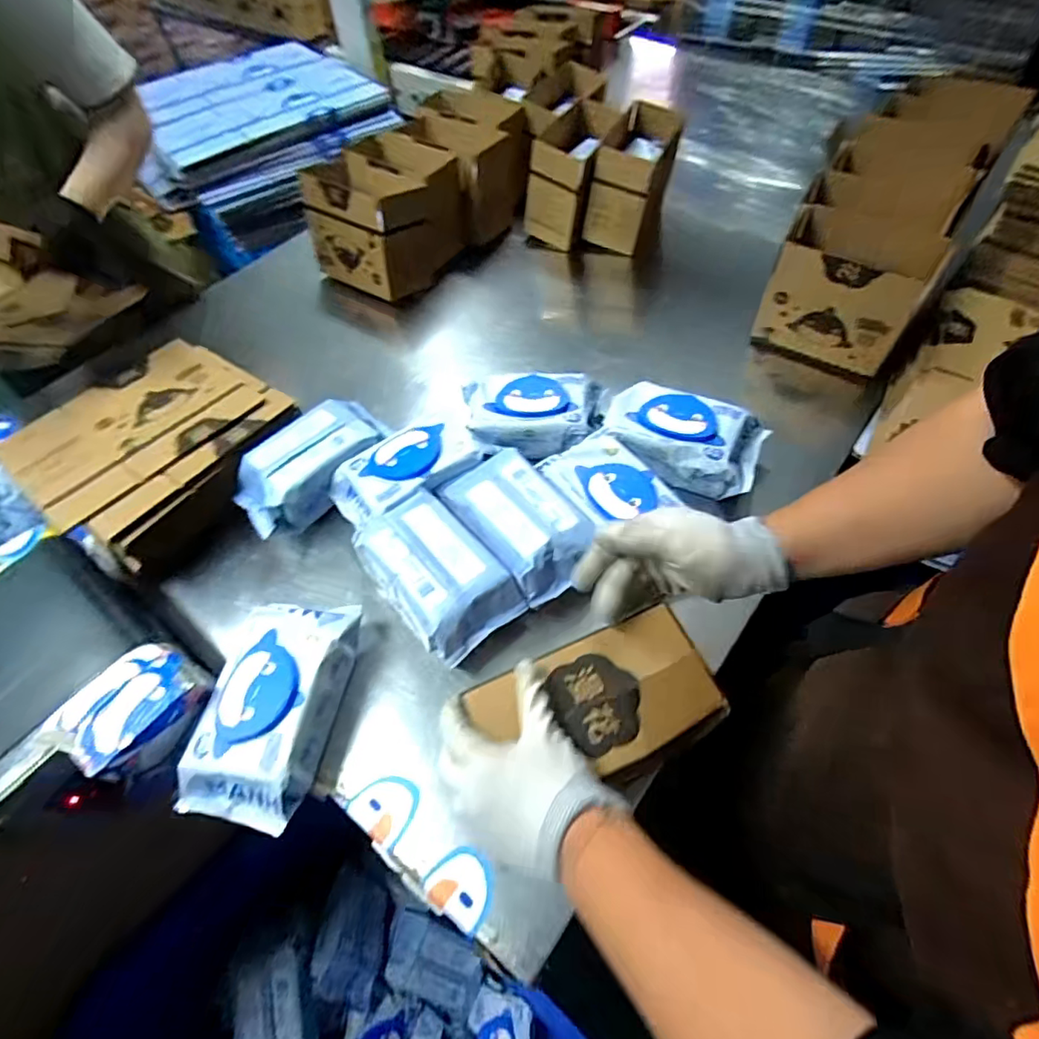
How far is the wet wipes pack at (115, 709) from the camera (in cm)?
53.7
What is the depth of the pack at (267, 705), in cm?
58.2
